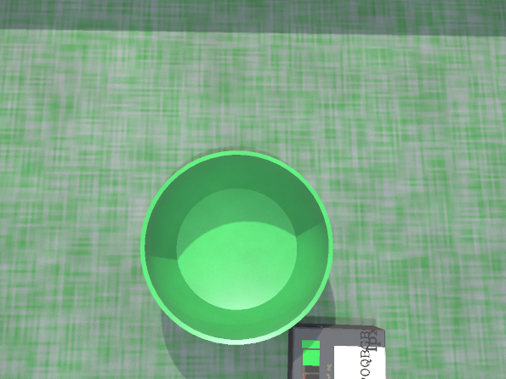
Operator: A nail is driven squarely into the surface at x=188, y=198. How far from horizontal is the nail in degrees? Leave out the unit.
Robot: 24
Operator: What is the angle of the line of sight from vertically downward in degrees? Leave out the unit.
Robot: 11
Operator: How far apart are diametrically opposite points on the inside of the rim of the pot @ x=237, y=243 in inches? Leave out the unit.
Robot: 4
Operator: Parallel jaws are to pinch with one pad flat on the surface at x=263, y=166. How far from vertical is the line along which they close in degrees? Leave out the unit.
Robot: 80
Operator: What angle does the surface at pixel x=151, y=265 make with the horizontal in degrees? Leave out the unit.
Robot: 82
